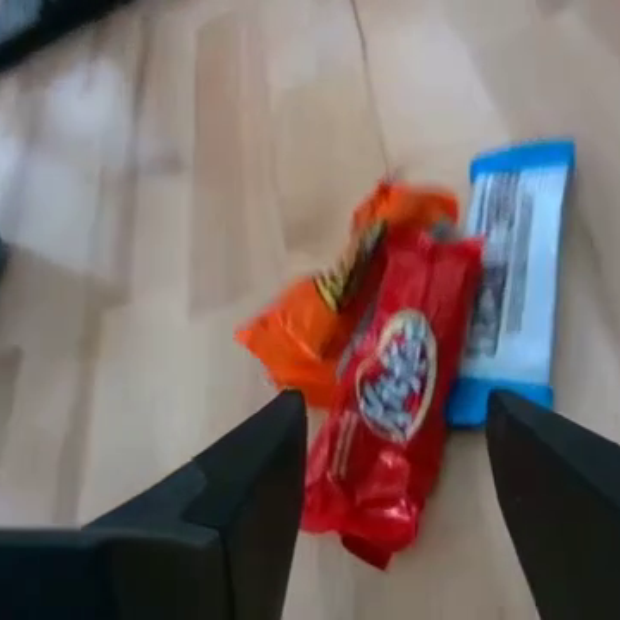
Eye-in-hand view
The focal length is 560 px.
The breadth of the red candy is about 2.7 cm.
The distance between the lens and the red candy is 14.2 cm.
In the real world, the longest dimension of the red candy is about 8.6 cm.
